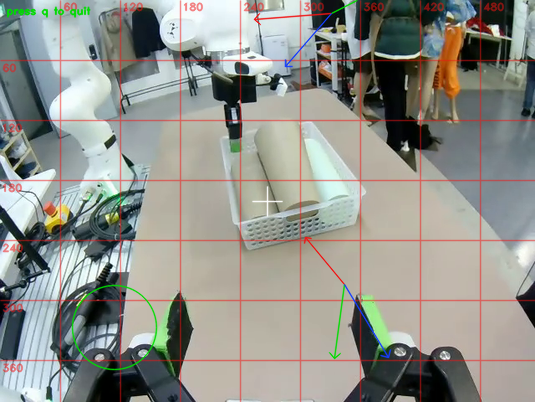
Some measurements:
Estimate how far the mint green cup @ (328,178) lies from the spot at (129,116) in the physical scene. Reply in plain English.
Looks like 3.76m.

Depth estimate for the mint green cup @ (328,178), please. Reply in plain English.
Looks like 0.50m.

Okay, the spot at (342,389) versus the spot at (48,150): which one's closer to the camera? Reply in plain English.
Looks like the spot at (342,389).

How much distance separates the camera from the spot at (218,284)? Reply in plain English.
0.45m.

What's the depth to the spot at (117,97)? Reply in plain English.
The depth is 3.51m.

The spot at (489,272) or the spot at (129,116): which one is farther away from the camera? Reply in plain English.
That's the spot at (129,116).

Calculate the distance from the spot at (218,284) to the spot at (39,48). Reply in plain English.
Approximately 4.13m.

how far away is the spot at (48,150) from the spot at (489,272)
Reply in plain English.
Looks like 4.51m.

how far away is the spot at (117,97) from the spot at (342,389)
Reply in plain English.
Roughly 4.22m.

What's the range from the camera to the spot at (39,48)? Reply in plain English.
Close to 2.59m.

